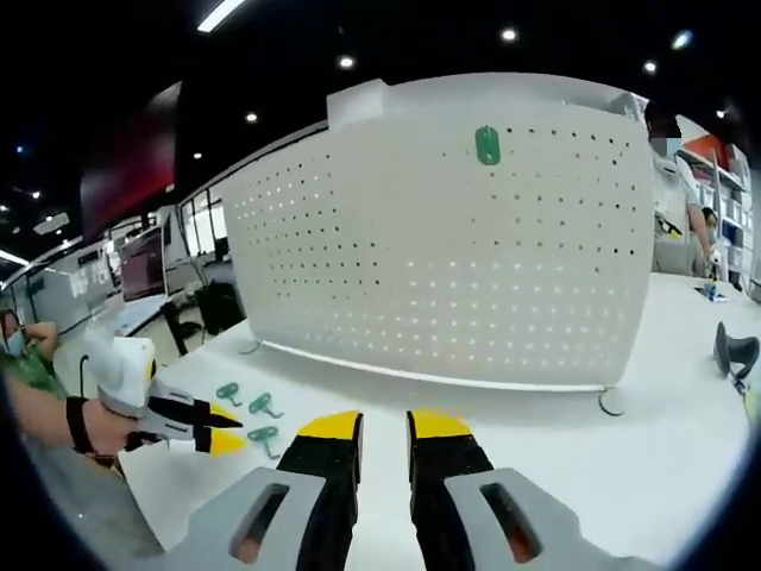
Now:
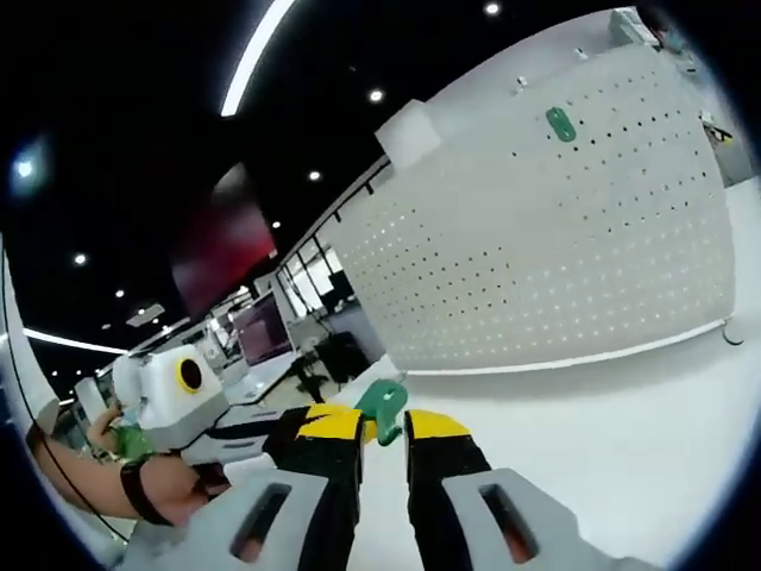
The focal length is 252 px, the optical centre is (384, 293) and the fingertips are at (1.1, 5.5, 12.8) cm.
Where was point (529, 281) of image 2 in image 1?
[412, 286]
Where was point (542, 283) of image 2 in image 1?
[426, 293]
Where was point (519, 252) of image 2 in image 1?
[410, 254]
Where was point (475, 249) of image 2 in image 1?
[364, 237]
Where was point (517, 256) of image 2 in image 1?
[407, 257]
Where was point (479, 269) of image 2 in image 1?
[362, 259]
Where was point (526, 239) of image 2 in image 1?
[418, 244]
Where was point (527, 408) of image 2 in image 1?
[375, 412]
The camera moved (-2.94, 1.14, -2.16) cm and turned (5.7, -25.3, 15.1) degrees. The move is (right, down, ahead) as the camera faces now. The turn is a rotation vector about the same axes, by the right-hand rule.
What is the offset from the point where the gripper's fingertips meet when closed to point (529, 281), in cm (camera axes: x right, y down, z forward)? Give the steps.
Match in image 1: (412, 286)
Lens distortion: too large to triangulate
Estimated depth ≈ 30.2 cm
Right of the camera ≈ 19.8 cm
Down from the camera ≈ -1.7 cm
From the fingertips = (right, down, depth) - fingertips = (19.8, -1.7, 30.2) - (1.1, 5.5, 12.8) = (18.7, -7.2, 17.4) cm
Between the fingers? no
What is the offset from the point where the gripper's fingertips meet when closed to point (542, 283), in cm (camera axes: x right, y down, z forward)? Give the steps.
Match in image 1: (426, 293)
Lens distortion: too large to triangulate
Estimated depth ≈ 28.9 cm
Right of the camera ≈ 21.2 cm
Down from the camera ≈ -1.4 cm
From the fingertips = (right, down, depth) - fingertips = (21.2, -1.4, 28.9) - (1.1, 5.5, 12.8) = (20.1, -6.9, 16.1) cm
Between the fingers? no
